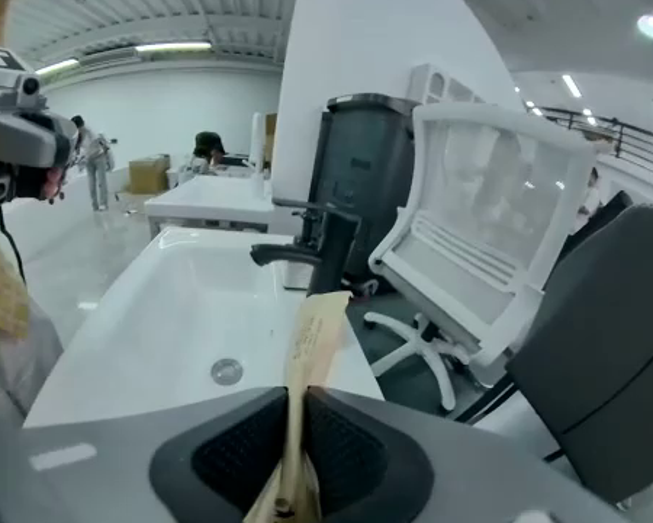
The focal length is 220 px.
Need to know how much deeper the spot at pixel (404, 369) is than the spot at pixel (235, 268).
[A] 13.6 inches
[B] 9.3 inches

[A] 13.6 inches

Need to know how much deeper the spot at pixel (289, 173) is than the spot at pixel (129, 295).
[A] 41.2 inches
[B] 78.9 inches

[A] 41.2 inches

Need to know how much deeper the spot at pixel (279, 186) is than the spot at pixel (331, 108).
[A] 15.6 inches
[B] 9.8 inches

[B] 9.8 inches

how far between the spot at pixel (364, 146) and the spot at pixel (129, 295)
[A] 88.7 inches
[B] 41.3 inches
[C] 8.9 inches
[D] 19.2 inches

[B] 41.3 inches

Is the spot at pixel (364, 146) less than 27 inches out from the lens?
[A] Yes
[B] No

[B] No

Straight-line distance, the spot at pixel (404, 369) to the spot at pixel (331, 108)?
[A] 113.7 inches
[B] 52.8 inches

[B] 52.8 inches

